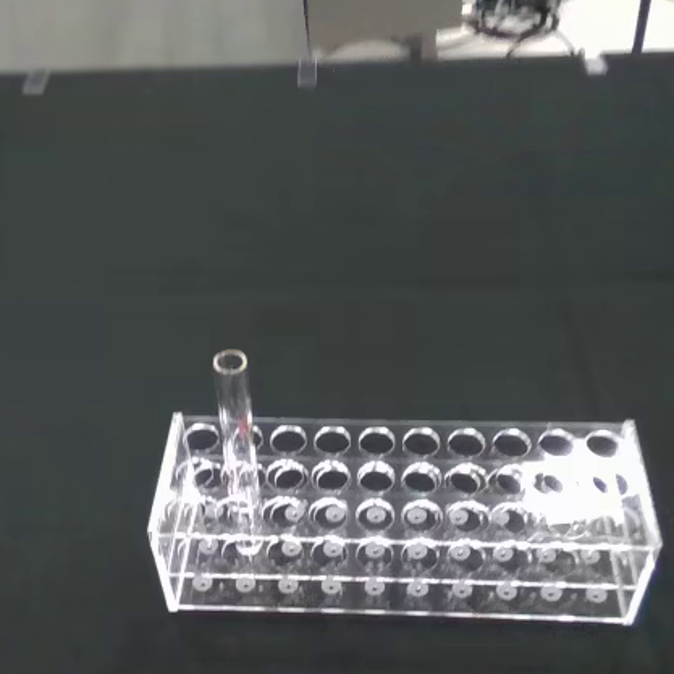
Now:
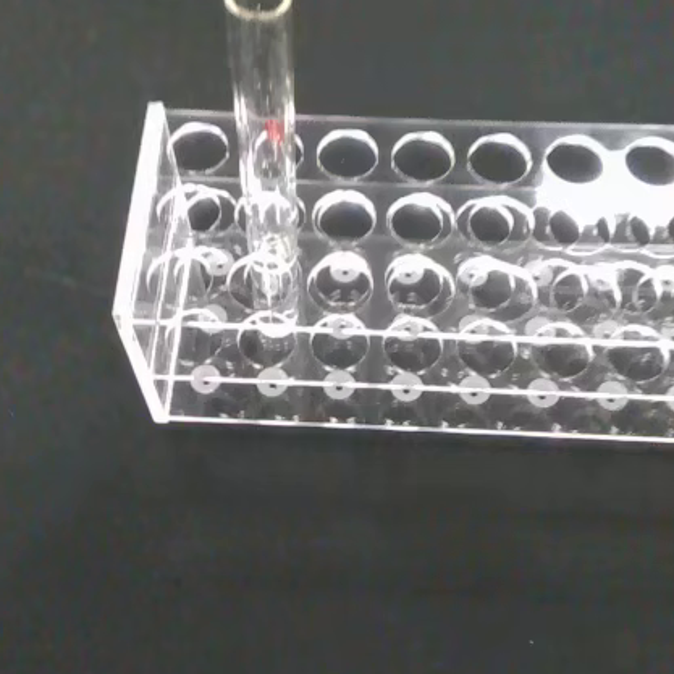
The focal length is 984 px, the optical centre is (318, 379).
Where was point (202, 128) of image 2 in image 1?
[204, 427]
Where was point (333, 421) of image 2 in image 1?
[285, 606]
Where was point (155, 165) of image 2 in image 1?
[175, 448]
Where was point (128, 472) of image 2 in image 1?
[152, 643]
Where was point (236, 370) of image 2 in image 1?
[222, 572]
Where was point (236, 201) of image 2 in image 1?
[222, 467]
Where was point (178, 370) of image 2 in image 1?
[186, 570]
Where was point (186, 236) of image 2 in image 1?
[193, 490]
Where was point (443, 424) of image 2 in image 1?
[356, 607]
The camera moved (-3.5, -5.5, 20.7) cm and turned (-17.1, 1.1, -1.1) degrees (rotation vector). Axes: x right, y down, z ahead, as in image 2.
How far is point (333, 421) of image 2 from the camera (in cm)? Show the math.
In image 1: (285, 606)
Lens distortion: small
Corrected for the turn = (285, 606) rotated by (17.1, -1.1, 1.1) degrees = (265, 308)
Shift in y = 308 − 421 = -113 px
Pixels from centre = 308 − 379 = -71 px
Depth = (focal length × move down − pixels from centre × move ahead) / shift = (984 × (-5.5) − (-71) × 20.7) / (-113) = (-5412 − (-1469.7)) / (-113) = -3942.3 / (-113) = 34.9 cm
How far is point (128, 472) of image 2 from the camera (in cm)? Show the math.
In image 1: (152, 643)
Lens distortion: small
Corrected for the turn = (152, 643) rotated by (17.1, -1.1, 1.1) degrees = (136, 340)
Shift in y = 340 − 472 = -132 px
Pixels from centre = 340 − 379 = -39 px
Depth = (focal length × move down − pixels from centre × move ahead) / shift = (984 × (-5.5) − (-39) × 20.7) / (-132) = (-5412 − (-807.3)) / (-132) = -4604.7 / (-132) = 34.9 cm
